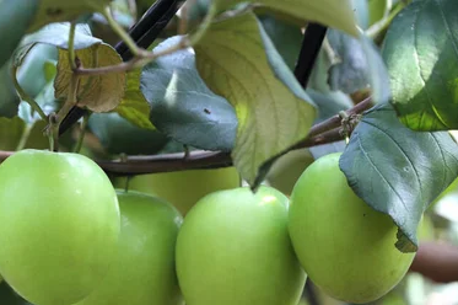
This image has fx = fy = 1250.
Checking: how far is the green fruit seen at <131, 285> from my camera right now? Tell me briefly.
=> Roughly 42.7 cm from the viewpoint.
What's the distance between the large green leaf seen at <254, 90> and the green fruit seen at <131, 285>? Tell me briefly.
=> Best guess: 8.3 cm.
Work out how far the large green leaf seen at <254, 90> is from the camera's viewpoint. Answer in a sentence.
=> I'd say 38.4 cm.
